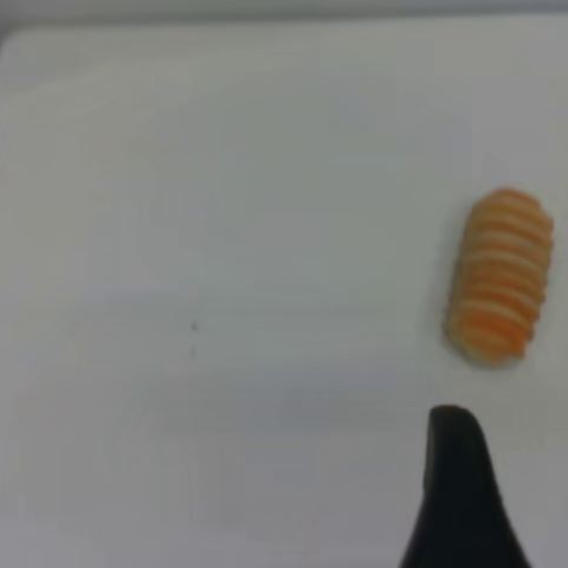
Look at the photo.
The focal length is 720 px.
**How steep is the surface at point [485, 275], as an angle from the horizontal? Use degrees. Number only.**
20

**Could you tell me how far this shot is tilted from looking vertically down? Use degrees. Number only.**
34

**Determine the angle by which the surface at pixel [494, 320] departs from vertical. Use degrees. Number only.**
74

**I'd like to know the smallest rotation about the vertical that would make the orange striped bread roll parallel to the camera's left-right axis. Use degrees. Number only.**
72

